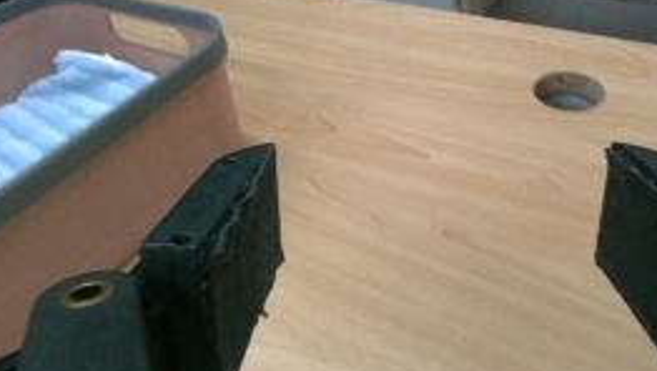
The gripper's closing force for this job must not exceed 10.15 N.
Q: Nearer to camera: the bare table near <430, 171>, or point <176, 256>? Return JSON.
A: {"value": "point <176, 256>"}
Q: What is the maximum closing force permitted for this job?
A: 10.15 N
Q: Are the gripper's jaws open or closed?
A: Open
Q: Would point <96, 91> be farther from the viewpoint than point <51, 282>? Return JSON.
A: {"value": true}
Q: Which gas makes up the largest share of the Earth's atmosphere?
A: Nitrogen
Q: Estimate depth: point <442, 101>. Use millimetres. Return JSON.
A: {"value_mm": 381}
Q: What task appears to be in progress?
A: The gripper appears to be handling cloth with a basket, though the exact step is unclear.
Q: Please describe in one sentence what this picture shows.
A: A wooden tabletop with a round hole is seen between two dark gripper jaws, with a pinkish, grey-rimmed basket holding a pale cloth on the left.
